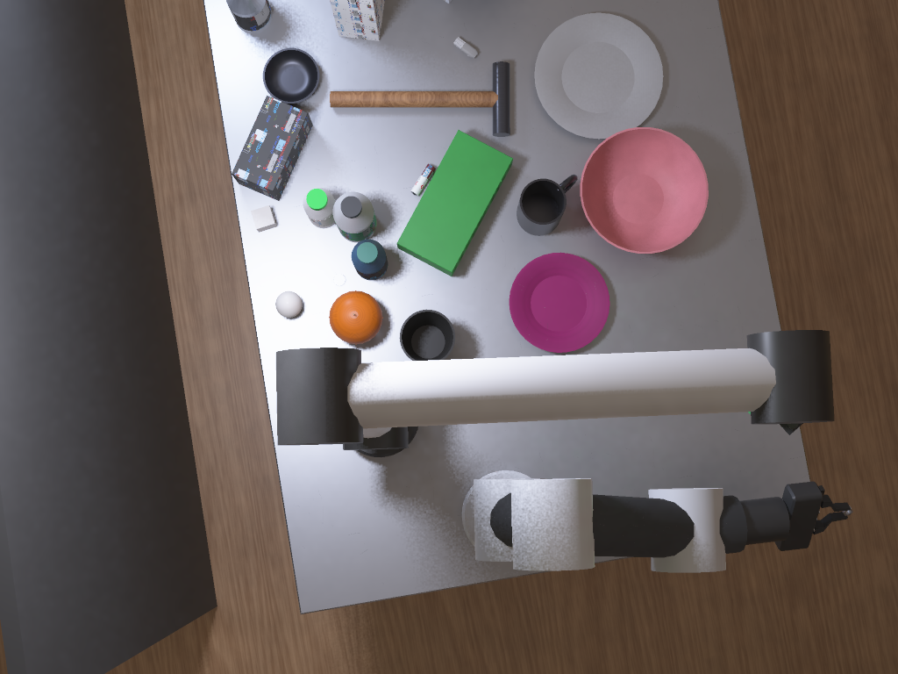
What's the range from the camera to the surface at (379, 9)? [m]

2.12 meters.

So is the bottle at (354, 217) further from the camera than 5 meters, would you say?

No.

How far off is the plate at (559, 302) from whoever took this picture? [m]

2.15 meters.

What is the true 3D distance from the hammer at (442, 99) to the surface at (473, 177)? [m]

0.13 meters.

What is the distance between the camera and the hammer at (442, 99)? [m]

2.16 meters.

